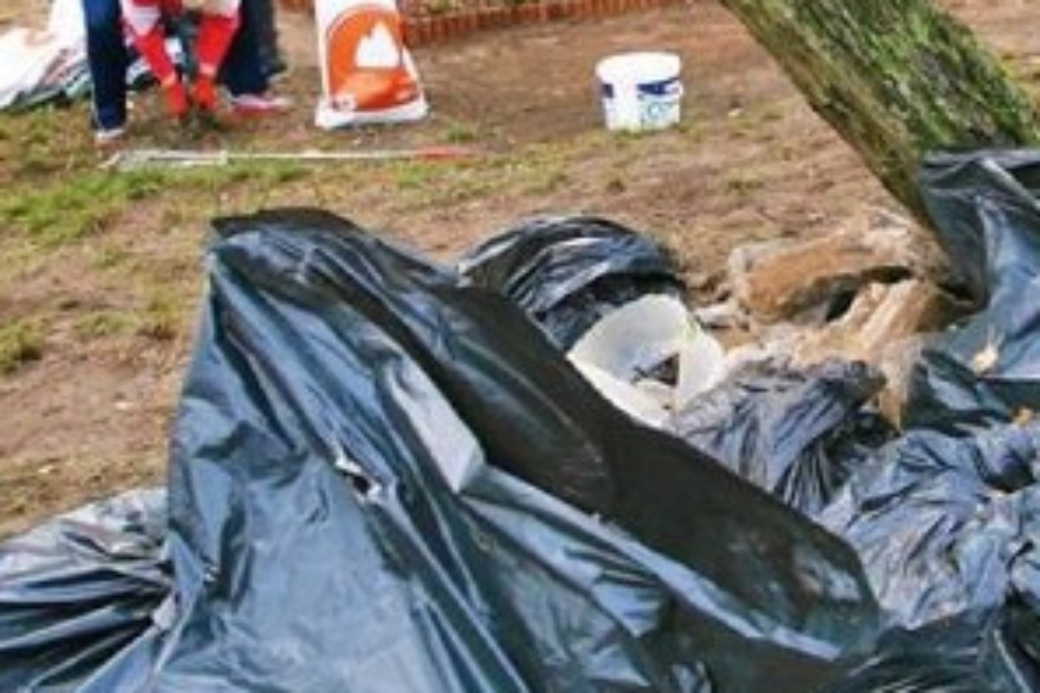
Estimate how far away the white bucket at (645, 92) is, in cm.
625.4
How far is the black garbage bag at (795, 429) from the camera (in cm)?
280.1
